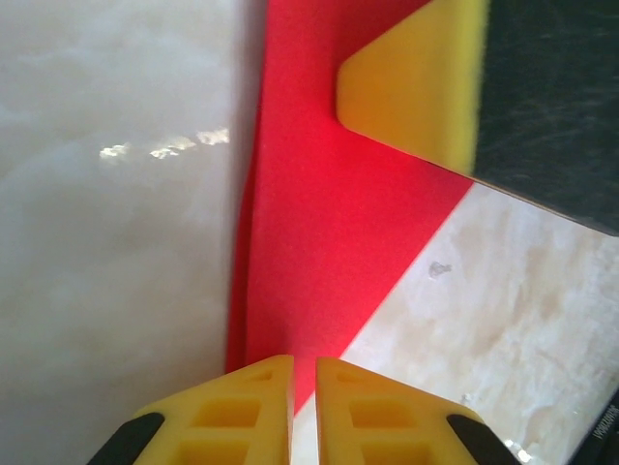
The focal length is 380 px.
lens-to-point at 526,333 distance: 7.8 in
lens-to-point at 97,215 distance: 2.8 in
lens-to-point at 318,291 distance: 4.1 in
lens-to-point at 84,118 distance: 2.6 in
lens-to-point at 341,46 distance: 3.7 in
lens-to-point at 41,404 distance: 2.8 in
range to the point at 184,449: 2.3 in
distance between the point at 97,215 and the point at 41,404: 1.4 in
